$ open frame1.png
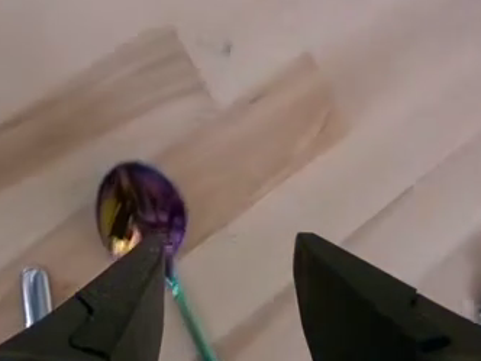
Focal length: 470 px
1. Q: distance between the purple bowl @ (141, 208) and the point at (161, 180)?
Roughly 1.3 centimeters
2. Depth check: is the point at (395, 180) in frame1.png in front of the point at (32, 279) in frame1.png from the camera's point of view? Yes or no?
No
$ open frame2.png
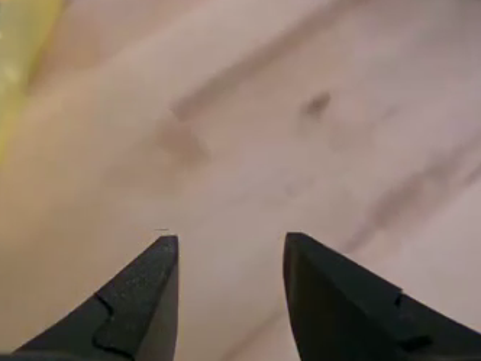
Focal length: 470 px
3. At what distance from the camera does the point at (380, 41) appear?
Roughly 28.2 centimeters
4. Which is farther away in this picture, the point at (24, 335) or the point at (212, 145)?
The point at (212, 145)
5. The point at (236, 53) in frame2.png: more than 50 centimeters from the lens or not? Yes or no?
No
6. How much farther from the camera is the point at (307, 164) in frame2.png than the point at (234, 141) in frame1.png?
5.7 centimeters
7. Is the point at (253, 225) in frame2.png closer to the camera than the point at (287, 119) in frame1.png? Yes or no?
No
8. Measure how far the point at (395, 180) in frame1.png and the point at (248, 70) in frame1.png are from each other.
Roughly 9.2 centimeters
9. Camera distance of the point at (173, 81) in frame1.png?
Roughly 18.0 centimeters
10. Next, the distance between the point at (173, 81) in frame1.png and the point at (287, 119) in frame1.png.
Roughly 5.3 centimeters
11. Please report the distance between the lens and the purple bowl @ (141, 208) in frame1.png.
Roughly 16.9 centimeters
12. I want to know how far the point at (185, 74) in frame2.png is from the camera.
Roughly 25.8 centimeters
